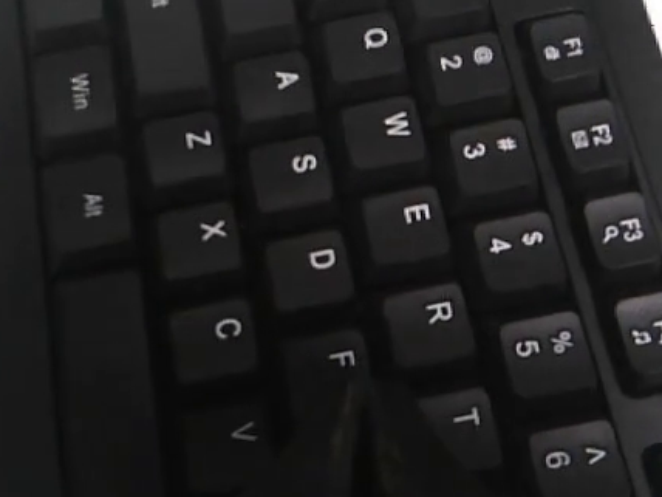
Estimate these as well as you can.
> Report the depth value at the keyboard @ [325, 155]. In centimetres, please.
14.8 cm
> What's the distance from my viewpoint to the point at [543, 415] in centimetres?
13.1 cm
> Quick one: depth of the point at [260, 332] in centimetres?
13.8 cm
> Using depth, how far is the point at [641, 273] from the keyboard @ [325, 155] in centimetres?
6.2 cm
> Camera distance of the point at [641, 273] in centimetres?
13.7 cm
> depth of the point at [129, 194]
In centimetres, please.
14.7 cm
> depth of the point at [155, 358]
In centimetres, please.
13.8 cm
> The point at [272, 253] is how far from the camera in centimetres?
14.1 cm
